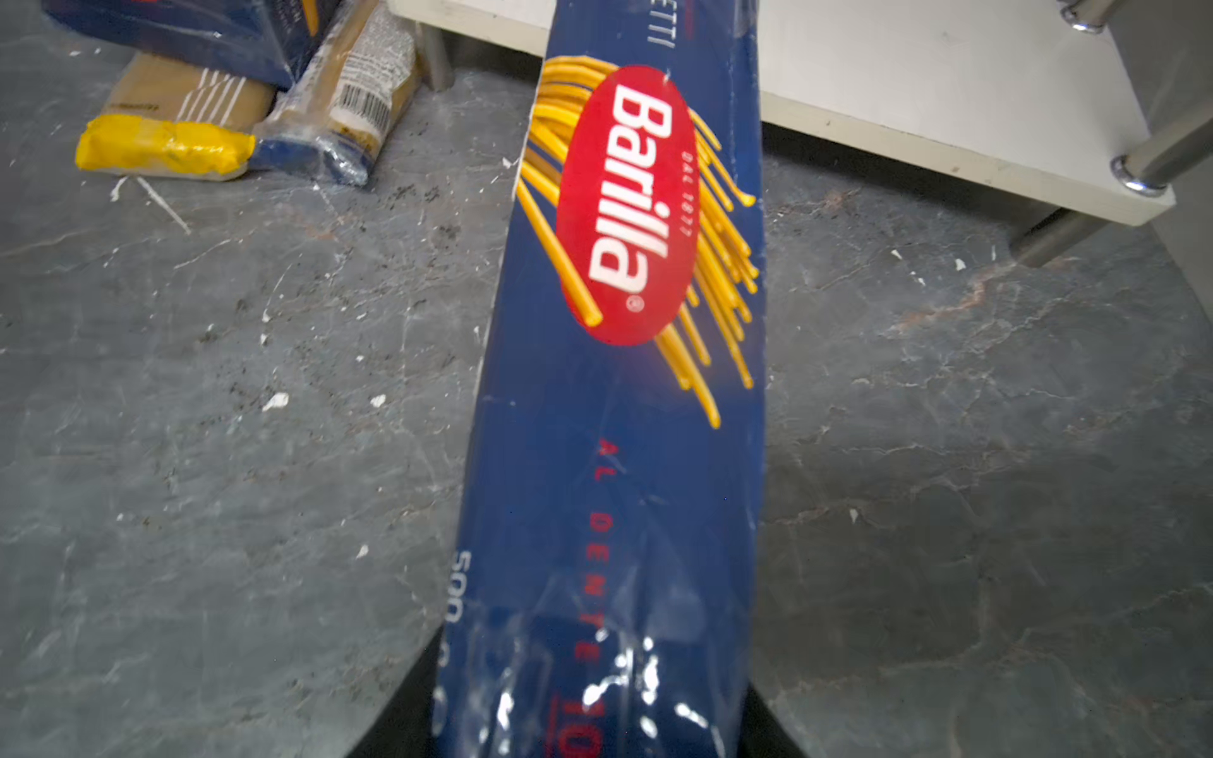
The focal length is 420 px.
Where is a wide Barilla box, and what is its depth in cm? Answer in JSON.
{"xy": [621, 333], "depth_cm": 8.6}
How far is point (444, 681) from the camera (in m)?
0.062
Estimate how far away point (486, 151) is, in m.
0.306
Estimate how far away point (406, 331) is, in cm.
24.8
